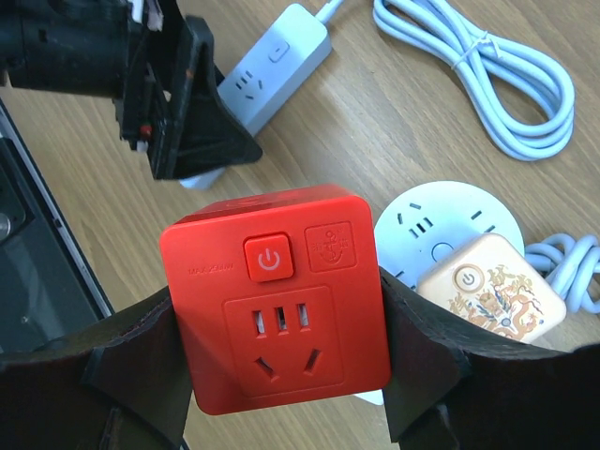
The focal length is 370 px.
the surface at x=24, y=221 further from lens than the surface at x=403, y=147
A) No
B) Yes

B)

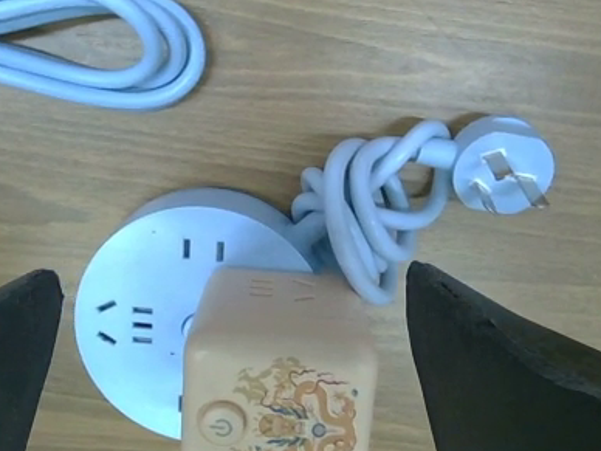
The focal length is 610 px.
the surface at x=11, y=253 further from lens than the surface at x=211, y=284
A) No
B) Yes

B)

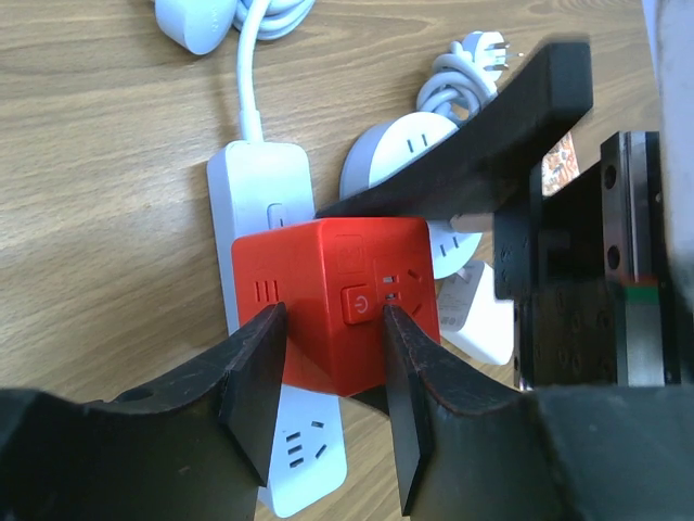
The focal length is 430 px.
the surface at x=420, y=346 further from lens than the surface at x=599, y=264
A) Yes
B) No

B)

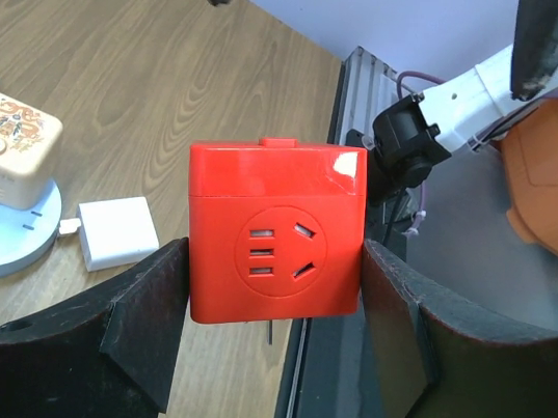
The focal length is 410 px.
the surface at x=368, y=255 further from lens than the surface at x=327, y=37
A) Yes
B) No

B)

